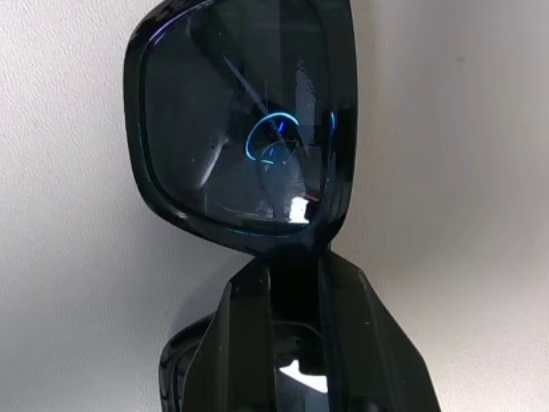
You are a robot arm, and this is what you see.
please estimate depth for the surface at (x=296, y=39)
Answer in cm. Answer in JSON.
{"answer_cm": 11.7}
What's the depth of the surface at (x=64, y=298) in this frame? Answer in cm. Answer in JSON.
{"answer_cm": 13.6}
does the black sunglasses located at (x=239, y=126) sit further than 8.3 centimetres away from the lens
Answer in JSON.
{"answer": true}
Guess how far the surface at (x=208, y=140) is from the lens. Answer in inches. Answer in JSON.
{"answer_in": 4.8}
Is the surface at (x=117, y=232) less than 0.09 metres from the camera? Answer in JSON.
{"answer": false}
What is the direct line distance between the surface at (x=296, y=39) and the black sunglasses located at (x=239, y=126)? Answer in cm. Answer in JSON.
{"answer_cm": 2.3}
